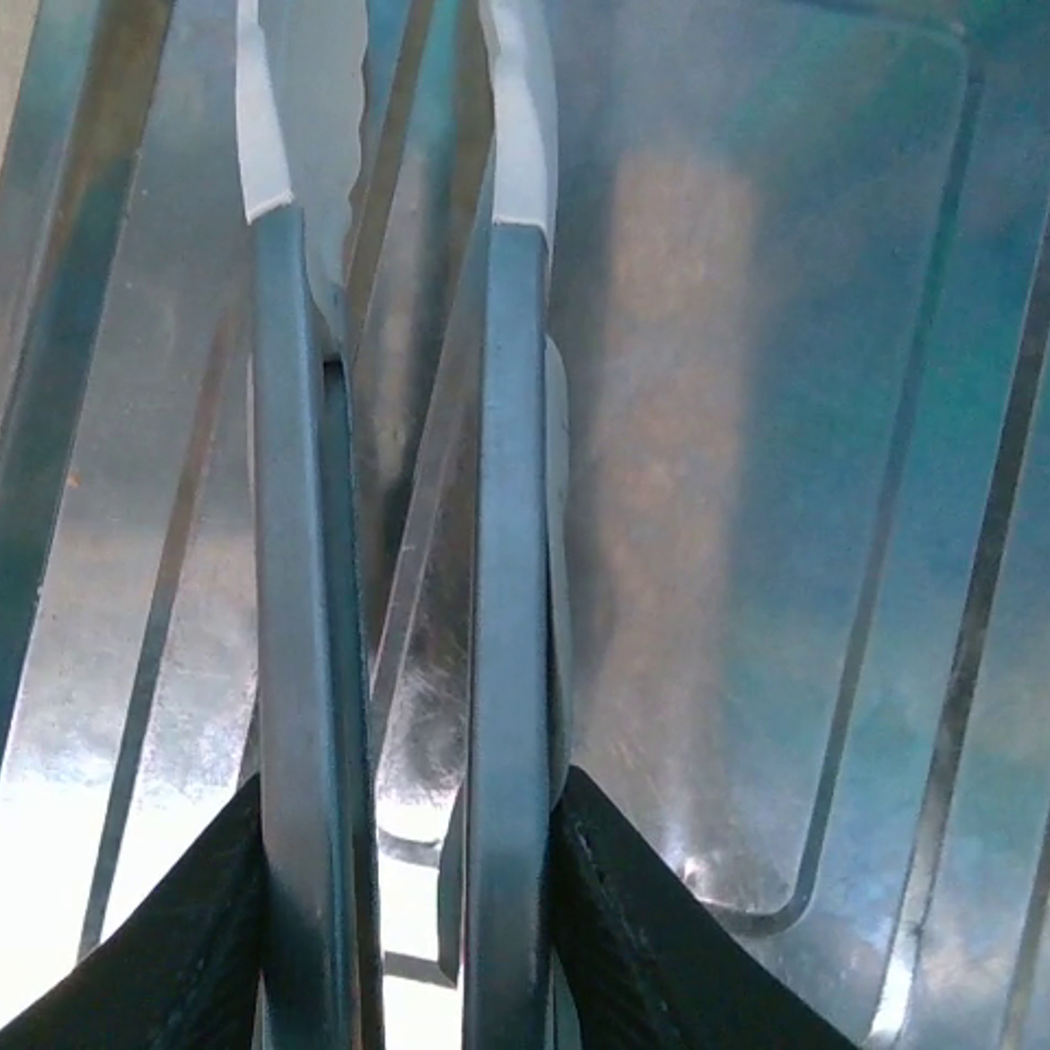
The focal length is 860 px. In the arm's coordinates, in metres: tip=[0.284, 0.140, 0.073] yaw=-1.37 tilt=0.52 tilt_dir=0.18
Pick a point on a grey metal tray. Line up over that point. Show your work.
Grey metal tray: pixel (830, 274)
Going straight down, the gripper lands at: (416, 709)
Error right in the picture ≈ 0.081 m
Error up in the picture ≈ 0.082 m
Picture right, in the arm's axes = (cos(yaw), sin(yaw)) = (cos(-1.37), sin(-1.37)) = (0.199, -0.980)
Picture up, in the arm's axes = (-sin(yaw), cos(yaw)) = (0.980, 0.199)
Move = error right * picture right + error up * picture up = 0.081 * (0.199, -0.980) + 0.082 * (0.980, 0.199) = (0.096, -0.063) m
Target = tip + move = (0.284, 0.140) + (0.096, -0.063) = (0.380, 0.077) m
Distance to move = sqrt(0.096^2 + (-0.063)^2) = 0.115 m
Lined up before the move (within 0.02 m)? 0.115 >= 0.02, so no
